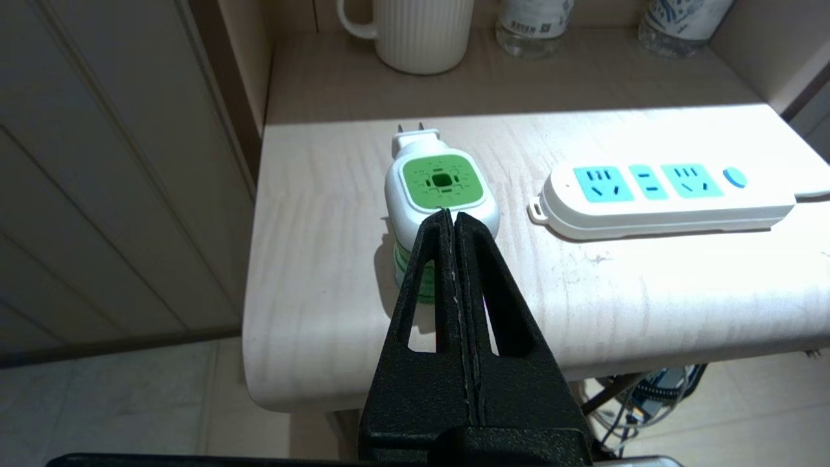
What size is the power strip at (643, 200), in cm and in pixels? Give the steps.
True size ≈ 17.8 cm
Edge pixels: (529, 203), (794, 198)
Size in the image = √((794 - 529)² + (203 - 198)²) = 265 px
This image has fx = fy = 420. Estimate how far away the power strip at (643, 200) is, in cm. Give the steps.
Depth = focal length × true size / size in the image = 420 × 17.8 / 265 = 28.2 cm
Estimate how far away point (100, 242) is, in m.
0.688
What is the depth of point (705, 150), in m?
0.352
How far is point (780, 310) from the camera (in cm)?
27.7
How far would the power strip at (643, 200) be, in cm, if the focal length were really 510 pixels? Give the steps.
Depth = focal length × true size / size in the image = 510 × 17.8 / 265 = 34.3 cm
